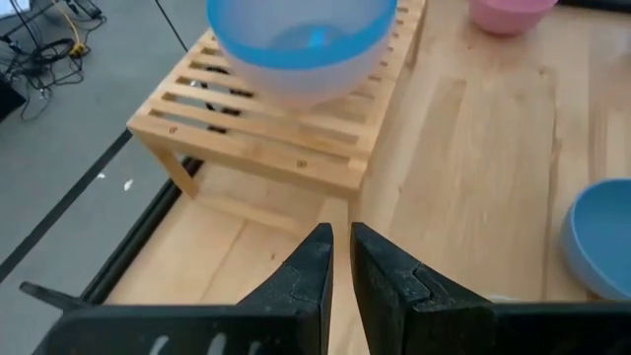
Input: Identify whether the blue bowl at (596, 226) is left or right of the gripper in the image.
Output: Right
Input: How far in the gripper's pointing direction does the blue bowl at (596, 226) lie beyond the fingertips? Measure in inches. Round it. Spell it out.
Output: Ten inches
